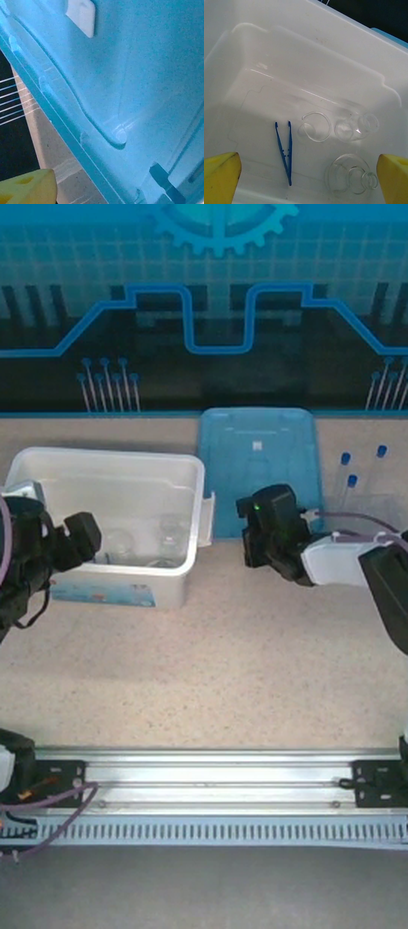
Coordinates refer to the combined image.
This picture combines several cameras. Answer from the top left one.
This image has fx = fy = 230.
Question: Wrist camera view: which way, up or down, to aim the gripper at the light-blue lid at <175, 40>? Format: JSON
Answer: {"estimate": "up"}

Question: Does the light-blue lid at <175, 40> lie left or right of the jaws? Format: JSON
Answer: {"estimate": "right"}

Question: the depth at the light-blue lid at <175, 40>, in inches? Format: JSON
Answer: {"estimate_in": 3}

